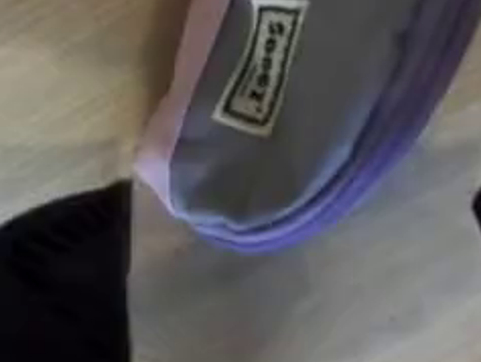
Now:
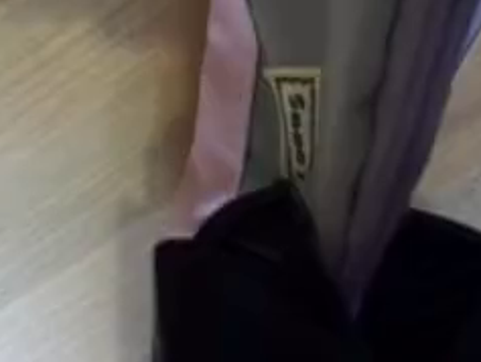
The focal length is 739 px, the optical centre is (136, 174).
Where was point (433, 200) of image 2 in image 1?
hidden
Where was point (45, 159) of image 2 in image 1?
[38, 75]
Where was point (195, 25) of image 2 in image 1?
out of view
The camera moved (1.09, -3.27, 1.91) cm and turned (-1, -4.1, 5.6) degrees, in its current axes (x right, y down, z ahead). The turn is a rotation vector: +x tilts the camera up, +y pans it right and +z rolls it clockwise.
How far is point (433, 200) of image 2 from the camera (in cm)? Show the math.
Match in image 1: hidden, so can't triangulate
Estimated depth: about 25.8 cm
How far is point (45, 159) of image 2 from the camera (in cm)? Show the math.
Match in image 1: (38, 75)
Lens distortion: small
With the camera's turn undone = (38, 75) rotated by (1, 4.1, -5.6) degrees = (81, 70)
Disparity in y = 70 - 159 = -89 px
Pixels from centre = 70 - 174 = -104 px
Depth = (focal length * move down - pixels from centre * move ahead) / disparity = (739 * (-3.27) - (-104) * 1.91) / (-89) = (-2416.53 - (-198.64)) / (-89) = -2217.89 / (-89) = 24.9 cm
